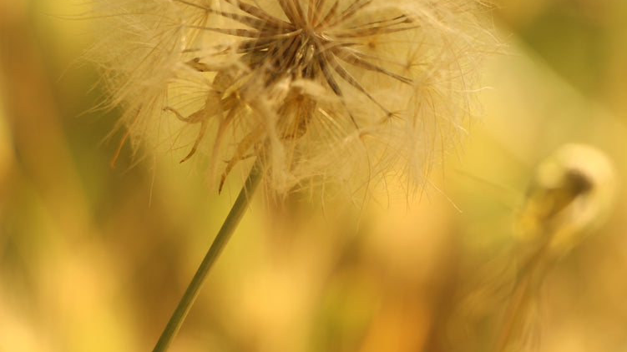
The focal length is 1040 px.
Q: How wide is the curled bud located at x=567, y=198, for grasping purposes?
A: Just about 13 mm.
Q: I'd like to know which is nearer the camera: the dandelion seed located at x=291, y=17 or the curled bud located at x=567, y=198.
A: The nearer one is the dandelion seed.
Q: Compute the norm of the vector from the curled bud located at x=567, y=198 to the dandelion seed located at x=291, y=17.
A: 55 mm
